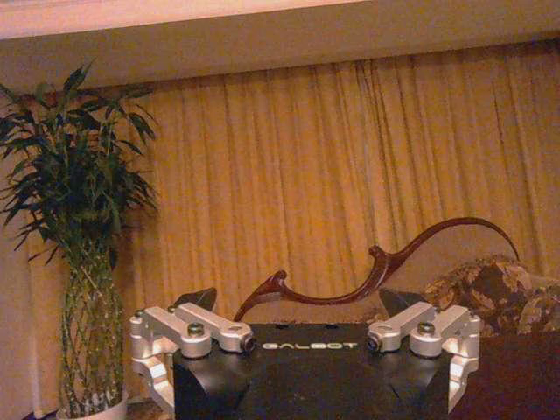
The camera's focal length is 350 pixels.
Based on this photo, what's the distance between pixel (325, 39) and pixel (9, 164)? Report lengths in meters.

2.23

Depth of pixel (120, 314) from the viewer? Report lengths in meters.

1.83

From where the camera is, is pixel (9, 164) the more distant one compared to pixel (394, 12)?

Yes.

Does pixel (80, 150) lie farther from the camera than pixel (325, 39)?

No.

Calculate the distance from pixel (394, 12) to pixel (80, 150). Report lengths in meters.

1.85

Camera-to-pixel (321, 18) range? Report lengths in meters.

1.91

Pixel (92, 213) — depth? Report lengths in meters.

1.75

